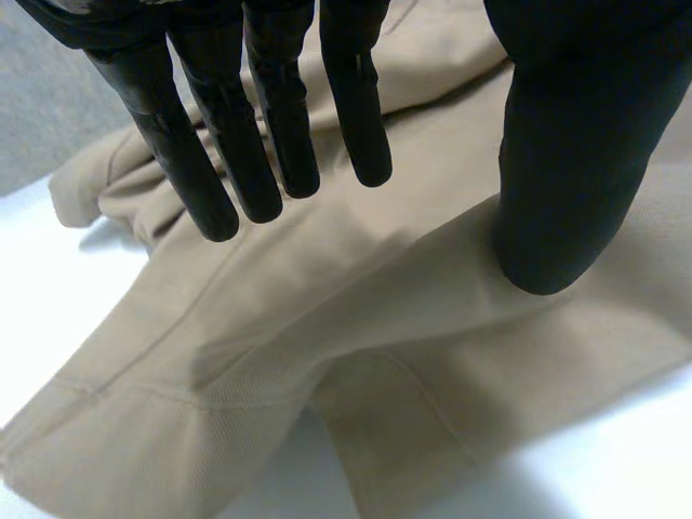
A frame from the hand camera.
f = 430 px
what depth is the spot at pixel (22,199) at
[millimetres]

569mm

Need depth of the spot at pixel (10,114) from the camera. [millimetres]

593mm

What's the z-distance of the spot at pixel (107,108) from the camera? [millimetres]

641mm

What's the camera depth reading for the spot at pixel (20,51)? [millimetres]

570mm

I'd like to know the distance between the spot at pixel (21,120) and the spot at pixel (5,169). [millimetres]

76mm

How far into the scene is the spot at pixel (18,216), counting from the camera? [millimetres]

531mm

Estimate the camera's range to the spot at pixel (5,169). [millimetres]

617mm

